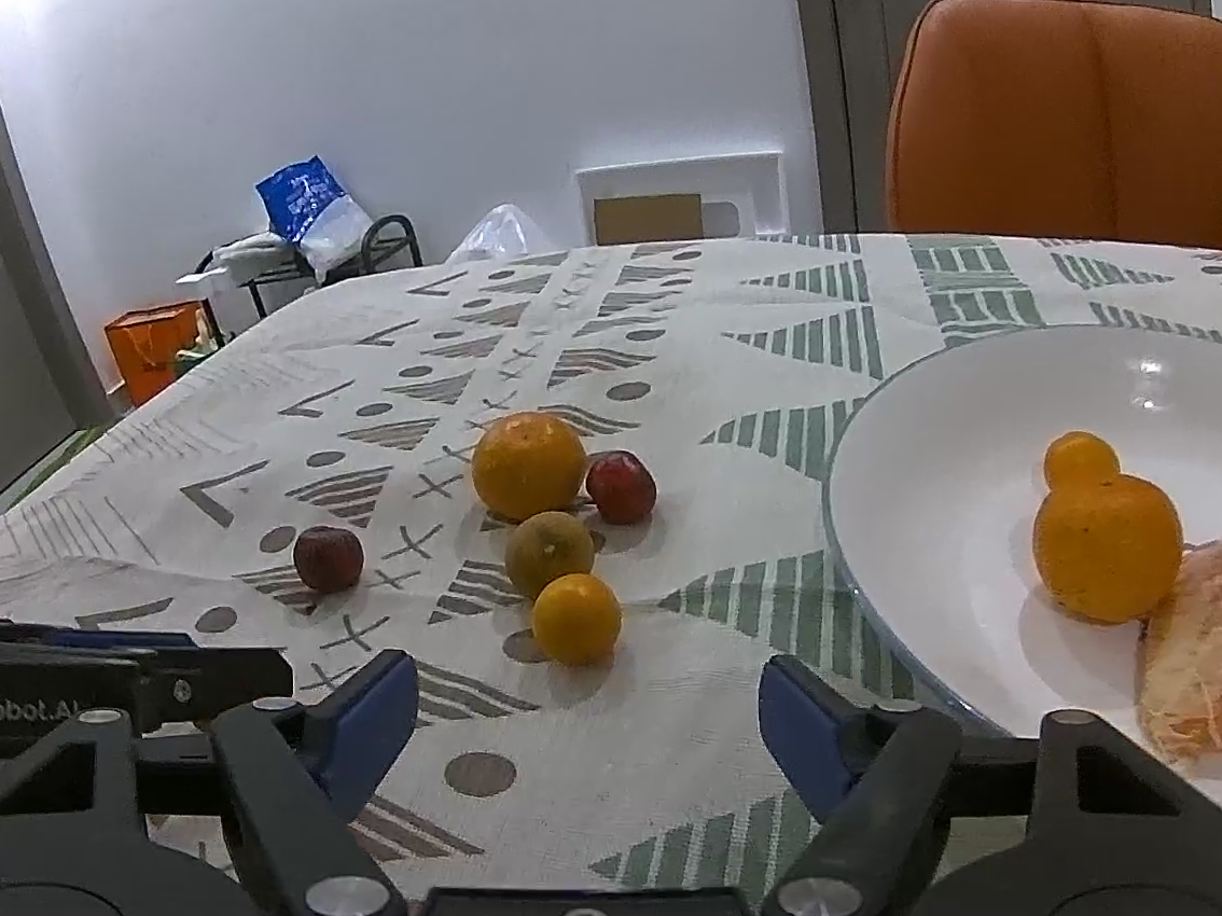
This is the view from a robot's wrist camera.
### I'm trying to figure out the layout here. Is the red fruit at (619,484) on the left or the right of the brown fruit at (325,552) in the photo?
right

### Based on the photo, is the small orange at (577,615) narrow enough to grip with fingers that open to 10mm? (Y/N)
N

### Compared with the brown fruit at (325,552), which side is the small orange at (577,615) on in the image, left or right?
right

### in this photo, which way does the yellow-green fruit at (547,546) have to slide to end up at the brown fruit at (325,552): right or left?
left

